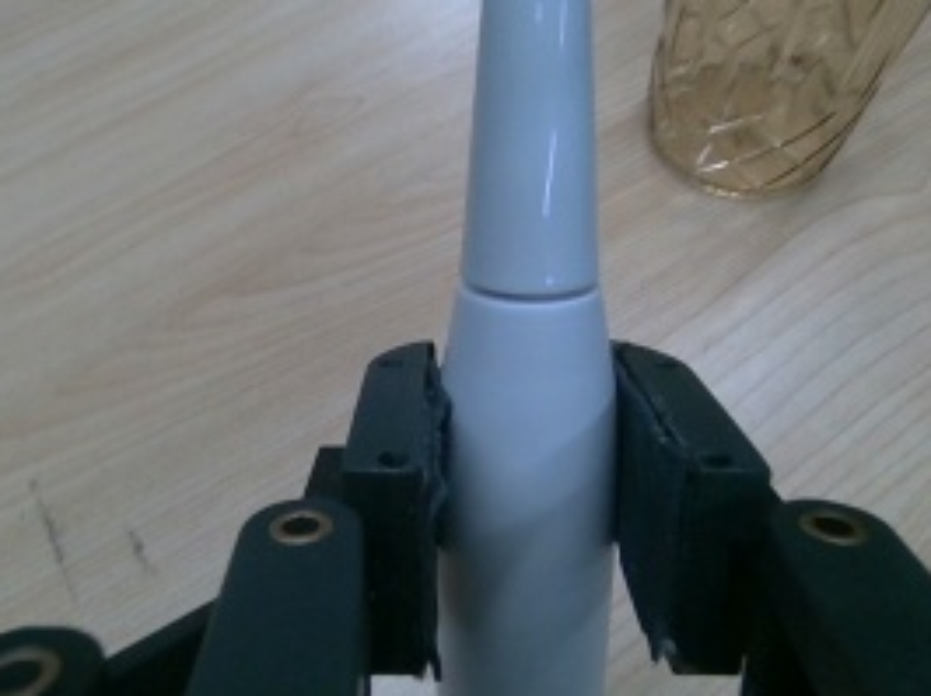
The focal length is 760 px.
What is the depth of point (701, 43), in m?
0.231
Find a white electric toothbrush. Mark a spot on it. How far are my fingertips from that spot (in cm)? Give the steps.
Where the fingertips would meet: at (509, 414), depth: about 11.4 cm
White electric toothbrush: at (530, 375), depth: about 8.5 cm
Ahead = object depth - fingertip depth = 8.5 - 11.4 = -2.9 cm
Right of the fingertips: about 0.0 cm
Down from the fingertips: about -0.6 cm
Total distance = sqrt(ahead^2 + right^2 + down^2) = sqrt((-2.9)^2 + 0.0^2 + (-0.6)^2) = 3.0 cm
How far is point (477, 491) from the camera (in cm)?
9.1
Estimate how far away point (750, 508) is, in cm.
7.3
